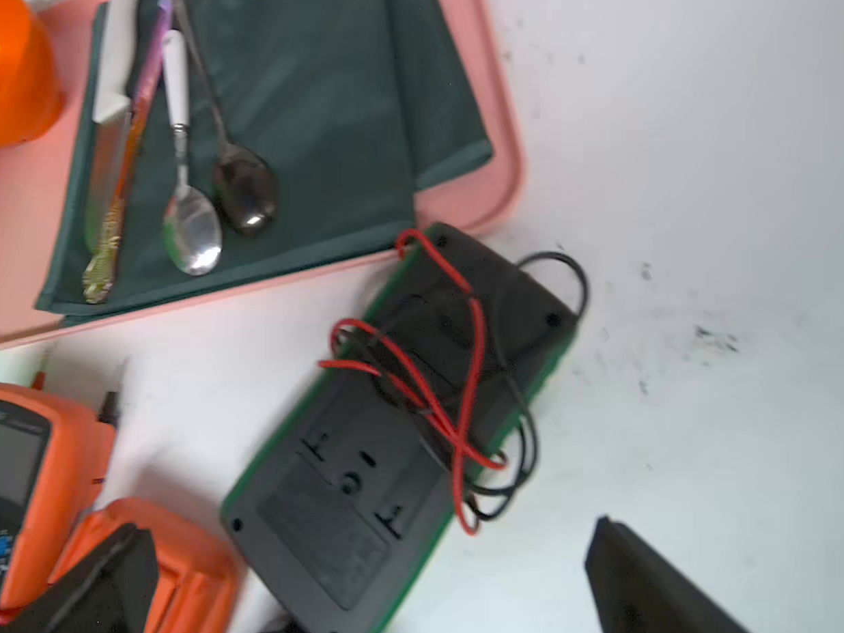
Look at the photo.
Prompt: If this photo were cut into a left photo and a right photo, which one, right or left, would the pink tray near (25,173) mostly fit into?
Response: Left.

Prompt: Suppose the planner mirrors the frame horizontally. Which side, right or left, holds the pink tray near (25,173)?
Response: Right.

